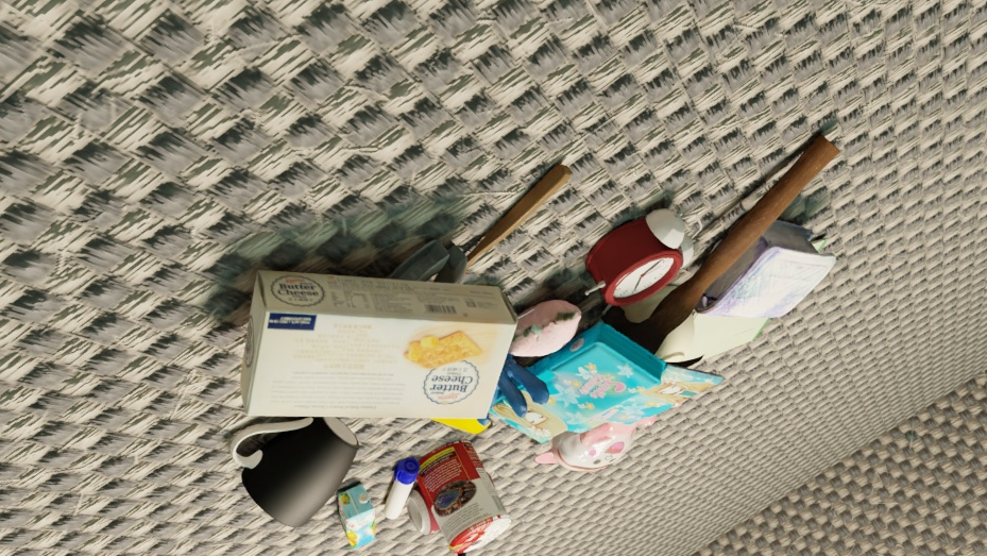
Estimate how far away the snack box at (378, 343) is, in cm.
80.1
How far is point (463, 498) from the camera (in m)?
1.208
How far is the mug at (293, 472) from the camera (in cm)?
97.5
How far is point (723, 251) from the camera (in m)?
1.054
